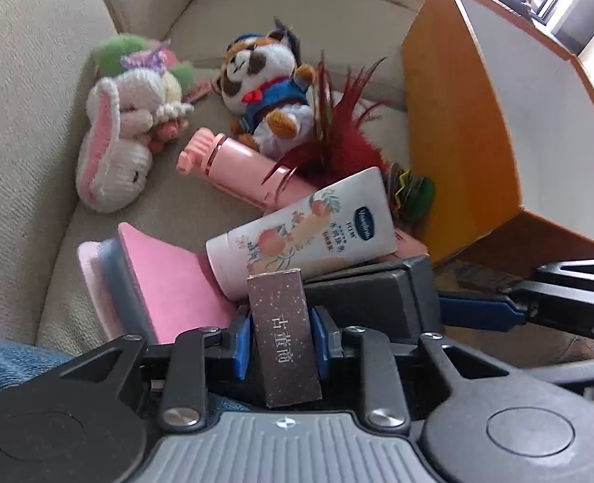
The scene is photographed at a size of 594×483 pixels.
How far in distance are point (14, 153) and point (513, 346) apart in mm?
407

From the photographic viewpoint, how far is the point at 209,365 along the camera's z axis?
90 mm

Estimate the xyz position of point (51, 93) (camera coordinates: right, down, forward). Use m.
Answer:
(-0.180, -0.109, 0.192)

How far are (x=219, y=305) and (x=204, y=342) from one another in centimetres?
9.1

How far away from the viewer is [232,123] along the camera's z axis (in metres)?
0.27

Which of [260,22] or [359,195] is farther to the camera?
[260,22]

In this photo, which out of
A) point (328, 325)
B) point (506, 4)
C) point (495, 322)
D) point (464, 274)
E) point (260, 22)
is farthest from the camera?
point (506, 4)

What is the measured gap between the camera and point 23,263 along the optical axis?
186mm

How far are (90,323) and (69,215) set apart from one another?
0.09 m

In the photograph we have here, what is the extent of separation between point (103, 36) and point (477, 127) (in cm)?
31.8

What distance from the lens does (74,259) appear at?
8.75 inches

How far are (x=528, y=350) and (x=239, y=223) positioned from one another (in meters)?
0.27

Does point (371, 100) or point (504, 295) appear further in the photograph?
point (371, 100)

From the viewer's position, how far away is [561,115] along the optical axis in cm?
32.9

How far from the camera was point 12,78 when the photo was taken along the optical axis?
0.496 feet

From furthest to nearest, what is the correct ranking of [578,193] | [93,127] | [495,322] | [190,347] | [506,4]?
[506,4], [578,193], [93,127], [495,322], [190,347]

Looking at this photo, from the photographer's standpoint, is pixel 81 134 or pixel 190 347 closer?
pixel 190 347

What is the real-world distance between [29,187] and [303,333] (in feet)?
0.68

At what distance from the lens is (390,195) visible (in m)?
0.24

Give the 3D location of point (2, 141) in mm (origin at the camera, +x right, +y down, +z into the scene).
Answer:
(-186, -62, 155)

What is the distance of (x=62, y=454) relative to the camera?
0.04m

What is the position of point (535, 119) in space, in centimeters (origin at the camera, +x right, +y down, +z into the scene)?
(33.6, -16.8, 38.2)

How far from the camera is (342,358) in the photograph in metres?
0.10
